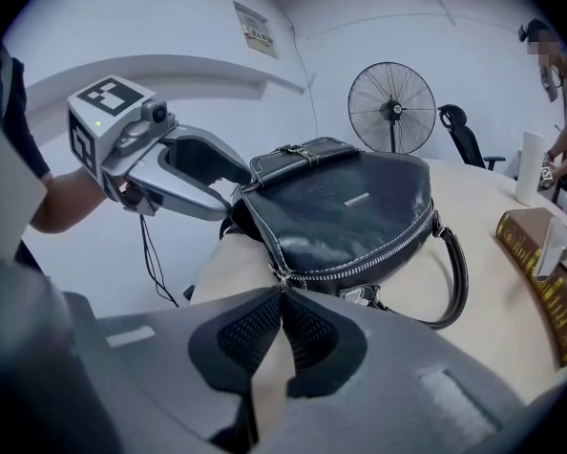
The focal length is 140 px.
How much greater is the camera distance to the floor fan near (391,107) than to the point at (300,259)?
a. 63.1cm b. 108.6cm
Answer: a.
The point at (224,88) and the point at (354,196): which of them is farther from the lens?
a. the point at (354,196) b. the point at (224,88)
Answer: b.
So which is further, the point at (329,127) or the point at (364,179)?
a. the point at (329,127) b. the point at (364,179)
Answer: a.
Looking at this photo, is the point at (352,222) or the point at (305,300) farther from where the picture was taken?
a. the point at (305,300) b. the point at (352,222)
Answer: b.
